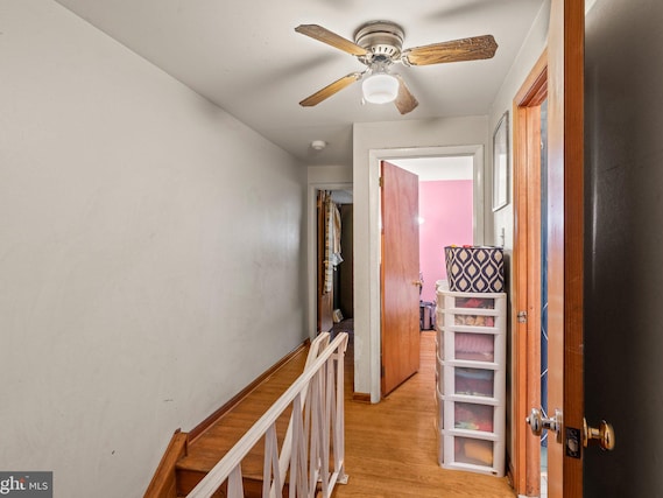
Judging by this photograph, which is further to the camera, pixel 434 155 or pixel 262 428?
pixel 434 155

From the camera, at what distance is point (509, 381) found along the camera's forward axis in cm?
192

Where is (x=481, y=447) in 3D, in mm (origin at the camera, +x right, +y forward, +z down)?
(877, 1967, 1151)

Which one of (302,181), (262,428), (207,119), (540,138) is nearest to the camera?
(262,428)

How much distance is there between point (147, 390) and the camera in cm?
185

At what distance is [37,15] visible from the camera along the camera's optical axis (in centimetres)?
133

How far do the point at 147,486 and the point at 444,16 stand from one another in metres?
2.68

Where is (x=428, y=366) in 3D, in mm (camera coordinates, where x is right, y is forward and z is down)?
(1032, 3615, 1249)

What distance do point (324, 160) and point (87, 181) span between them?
2.87 metres

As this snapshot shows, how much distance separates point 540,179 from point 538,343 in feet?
2.74

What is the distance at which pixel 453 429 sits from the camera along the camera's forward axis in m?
1.98

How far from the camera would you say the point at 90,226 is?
1.54 meters

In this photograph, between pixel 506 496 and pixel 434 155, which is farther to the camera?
pixel 434 155

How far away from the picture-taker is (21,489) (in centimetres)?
128

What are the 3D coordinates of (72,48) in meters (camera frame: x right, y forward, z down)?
(-1.06, 1.46, -0.82)

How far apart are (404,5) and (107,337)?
1923 mm

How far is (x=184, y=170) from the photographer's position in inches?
84.5

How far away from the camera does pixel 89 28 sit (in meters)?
1.53

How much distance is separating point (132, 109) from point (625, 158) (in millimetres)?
2001

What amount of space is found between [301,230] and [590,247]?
3470 millimetres

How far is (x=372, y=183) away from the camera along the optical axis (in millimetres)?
2778

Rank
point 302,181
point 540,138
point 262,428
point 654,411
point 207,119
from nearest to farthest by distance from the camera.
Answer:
point 654,411 → point 262,428 → point 540,138 → point 207,119 → point 302,181
